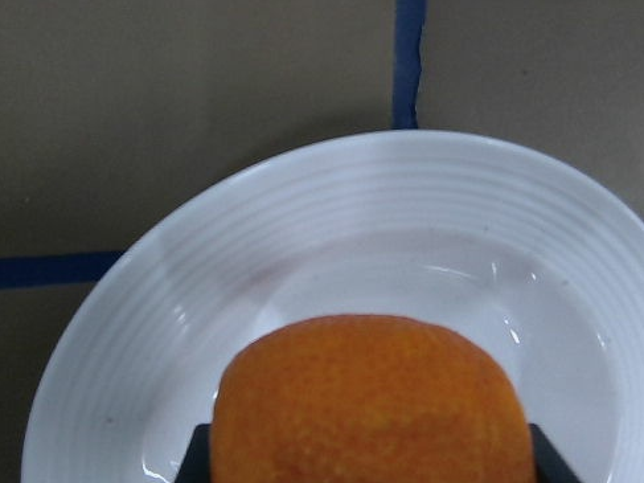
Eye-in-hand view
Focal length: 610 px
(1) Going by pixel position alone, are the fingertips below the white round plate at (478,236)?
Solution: yes
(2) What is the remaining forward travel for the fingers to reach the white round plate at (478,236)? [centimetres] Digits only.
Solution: 3.4
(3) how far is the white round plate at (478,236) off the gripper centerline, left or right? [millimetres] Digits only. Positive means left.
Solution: -38
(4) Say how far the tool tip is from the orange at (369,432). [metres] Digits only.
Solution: 0.042
